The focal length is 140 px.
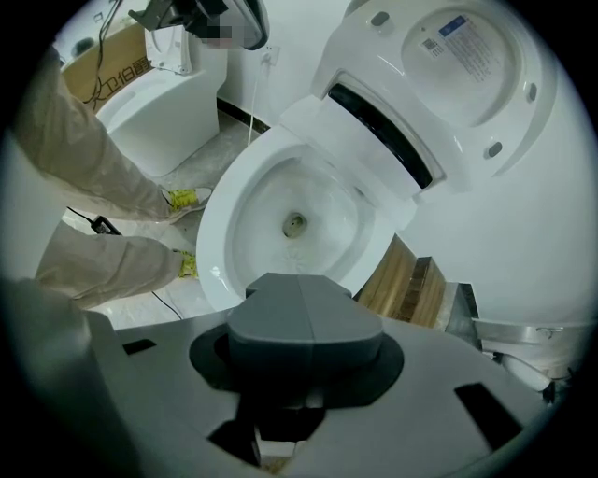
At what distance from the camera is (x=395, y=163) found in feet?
0.817

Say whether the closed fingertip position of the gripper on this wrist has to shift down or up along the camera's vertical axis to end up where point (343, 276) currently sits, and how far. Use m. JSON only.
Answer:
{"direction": "down", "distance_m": 0.030}

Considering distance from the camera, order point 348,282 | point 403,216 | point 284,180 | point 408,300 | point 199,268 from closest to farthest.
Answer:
point 199,268 < point 348,282 < point 403,216 < point 284,180 < point 408,300

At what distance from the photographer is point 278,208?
449 millimetres

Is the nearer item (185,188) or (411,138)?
(411,138)

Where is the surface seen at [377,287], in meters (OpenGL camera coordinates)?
(0.413, -0.268, -0.670)

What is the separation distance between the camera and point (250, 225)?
0.362 metres

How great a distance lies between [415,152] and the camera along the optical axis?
0.740 feet

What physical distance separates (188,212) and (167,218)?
0.327ft

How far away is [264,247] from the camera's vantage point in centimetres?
41.3

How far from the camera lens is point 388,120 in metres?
0.211

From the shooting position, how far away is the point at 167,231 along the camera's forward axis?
50.5 cm

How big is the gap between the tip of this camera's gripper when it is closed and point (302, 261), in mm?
308

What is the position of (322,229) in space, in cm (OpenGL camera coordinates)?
(7.9, 2.5, -46.3)

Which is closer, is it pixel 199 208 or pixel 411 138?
pixel 411 138

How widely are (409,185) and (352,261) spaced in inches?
8.82

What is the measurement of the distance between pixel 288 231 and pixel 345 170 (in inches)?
11.22

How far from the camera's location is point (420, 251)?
74.6 centimetres

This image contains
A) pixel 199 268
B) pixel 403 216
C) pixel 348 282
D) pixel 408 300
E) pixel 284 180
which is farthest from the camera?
pixel 408 300

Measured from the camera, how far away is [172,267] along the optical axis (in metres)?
0.337

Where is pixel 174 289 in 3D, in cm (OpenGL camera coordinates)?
(-57.1, -24.4, -50.0)

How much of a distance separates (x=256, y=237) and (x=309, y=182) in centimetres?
23.4

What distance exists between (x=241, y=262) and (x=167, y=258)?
24.4cm

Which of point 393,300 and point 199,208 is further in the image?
point 393,300

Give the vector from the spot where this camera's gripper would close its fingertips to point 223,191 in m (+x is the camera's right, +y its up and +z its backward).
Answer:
(-0.127, 0.133, -0.122)

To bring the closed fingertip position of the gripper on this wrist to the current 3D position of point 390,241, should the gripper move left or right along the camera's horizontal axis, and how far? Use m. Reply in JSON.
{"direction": "right", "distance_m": 0.243}

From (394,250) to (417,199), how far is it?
563 millimetres
